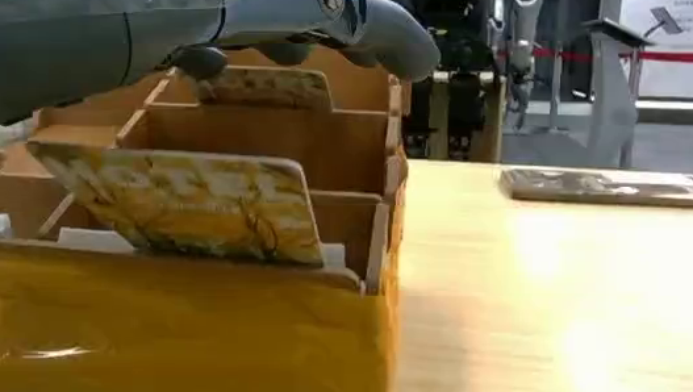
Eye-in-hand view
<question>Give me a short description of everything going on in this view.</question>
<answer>A grey robotic hand reaches over a wooden organiser with several compartments, some of which hold patterned cards. The organiser sits on a light wood surface. Behind it are other robotic-looking equipment, a grey stand and a red barrier strip.</answer>
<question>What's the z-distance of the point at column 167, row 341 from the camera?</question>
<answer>6.0 inches</answer>
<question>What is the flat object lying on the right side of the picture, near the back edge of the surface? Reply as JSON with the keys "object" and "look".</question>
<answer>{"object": "flat rectangular item, possibly a packet or case", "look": "greyish and shiny"}</answer>
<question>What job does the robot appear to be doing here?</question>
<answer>Possibly handling cards in an organiser</answer>
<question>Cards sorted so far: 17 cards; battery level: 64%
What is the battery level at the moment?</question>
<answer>The battery level is 64%.</answer>
